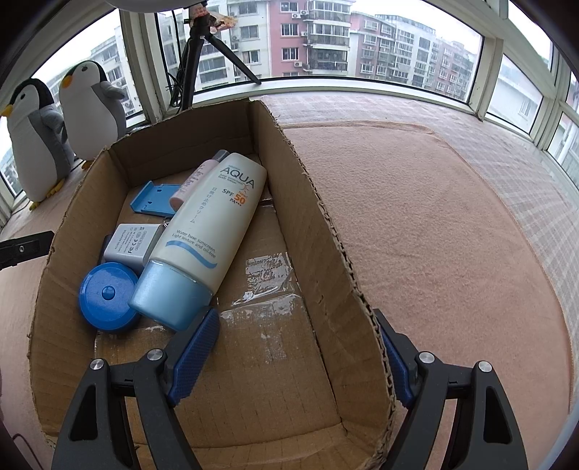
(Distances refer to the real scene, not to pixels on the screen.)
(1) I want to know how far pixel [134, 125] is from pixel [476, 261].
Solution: around 56.5 centimetres
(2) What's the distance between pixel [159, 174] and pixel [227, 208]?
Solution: around 13.0 centimetres
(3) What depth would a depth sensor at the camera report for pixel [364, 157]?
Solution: around 21.7 centimetres
